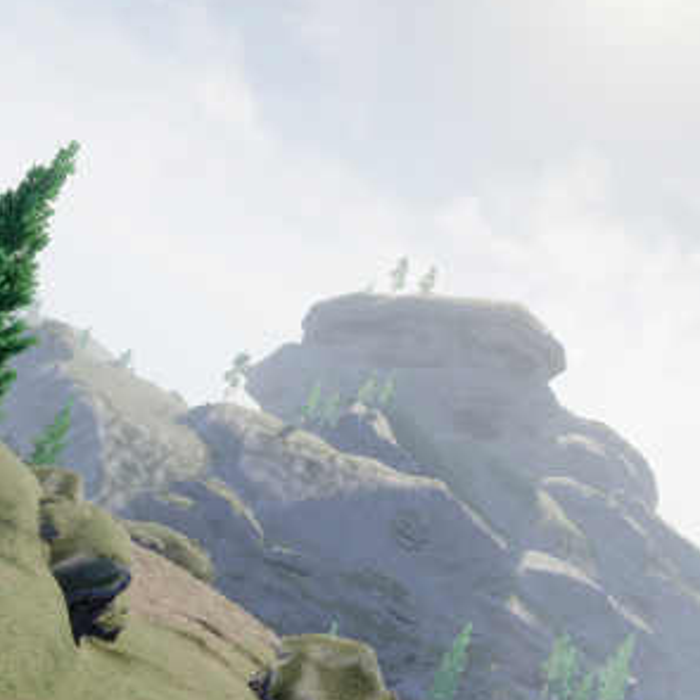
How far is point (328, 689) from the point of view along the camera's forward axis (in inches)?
1994

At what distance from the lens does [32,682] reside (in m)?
35.2

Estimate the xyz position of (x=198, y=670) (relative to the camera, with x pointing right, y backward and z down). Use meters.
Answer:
(-8.49, -51.48, 18.58)

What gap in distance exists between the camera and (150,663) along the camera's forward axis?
4961cm

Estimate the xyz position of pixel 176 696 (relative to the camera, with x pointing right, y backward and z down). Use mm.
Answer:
(-8456, -44986, 17440)

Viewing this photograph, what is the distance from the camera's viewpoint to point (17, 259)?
16.1 meters

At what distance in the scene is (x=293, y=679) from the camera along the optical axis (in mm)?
51165

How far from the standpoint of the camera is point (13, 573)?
148ft

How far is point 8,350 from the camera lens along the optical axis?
15.9 meters

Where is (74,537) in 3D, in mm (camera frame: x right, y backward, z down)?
(-16513, -52886, 10858)

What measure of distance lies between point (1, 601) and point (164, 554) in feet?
147

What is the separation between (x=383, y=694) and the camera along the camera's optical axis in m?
51.3

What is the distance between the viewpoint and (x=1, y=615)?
127ft
